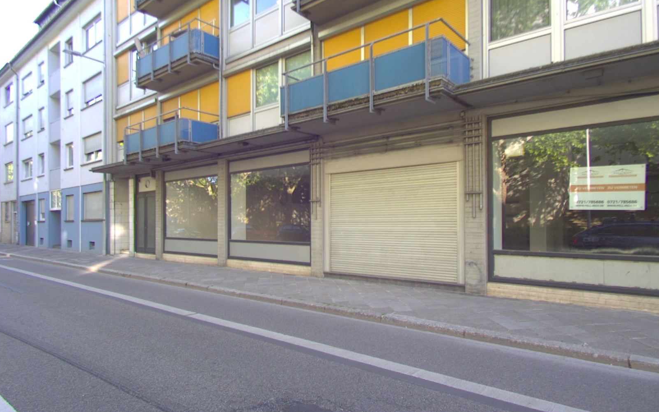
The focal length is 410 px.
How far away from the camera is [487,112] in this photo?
8.07 metres

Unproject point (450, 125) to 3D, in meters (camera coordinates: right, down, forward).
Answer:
(2.41, -1.55, 8.40)

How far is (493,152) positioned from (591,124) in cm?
155

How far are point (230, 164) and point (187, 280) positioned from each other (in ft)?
13.1

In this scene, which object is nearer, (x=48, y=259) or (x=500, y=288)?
(x=500, y=288)

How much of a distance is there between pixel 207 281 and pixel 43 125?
21.7 metres

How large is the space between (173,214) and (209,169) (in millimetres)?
3290

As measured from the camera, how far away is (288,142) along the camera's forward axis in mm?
11239

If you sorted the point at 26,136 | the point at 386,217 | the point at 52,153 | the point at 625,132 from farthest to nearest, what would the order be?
the point at 26,136, the point at 52,153, the point at 386,217, the point at 625,132

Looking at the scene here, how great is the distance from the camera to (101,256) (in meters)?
17.8

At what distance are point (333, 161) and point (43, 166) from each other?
2350 cm

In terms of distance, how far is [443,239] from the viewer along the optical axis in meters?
8.59

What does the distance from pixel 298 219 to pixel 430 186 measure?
1335 centimetres

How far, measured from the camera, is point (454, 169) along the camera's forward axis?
8532 millimetres

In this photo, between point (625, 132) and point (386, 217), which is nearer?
point (625, 132)

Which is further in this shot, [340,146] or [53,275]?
[53,275]

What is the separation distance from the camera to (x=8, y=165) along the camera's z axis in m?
29.5

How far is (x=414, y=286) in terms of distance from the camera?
29.2ft

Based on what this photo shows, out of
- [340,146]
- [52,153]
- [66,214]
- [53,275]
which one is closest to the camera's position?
[340,146]

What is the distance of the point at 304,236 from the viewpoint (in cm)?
2186

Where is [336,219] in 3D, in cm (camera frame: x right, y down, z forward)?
(16, 35, 1030)

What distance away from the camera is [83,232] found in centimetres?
1999

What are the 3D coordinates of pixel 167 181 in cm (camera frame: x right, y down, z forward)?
(-622, -90, 1538)
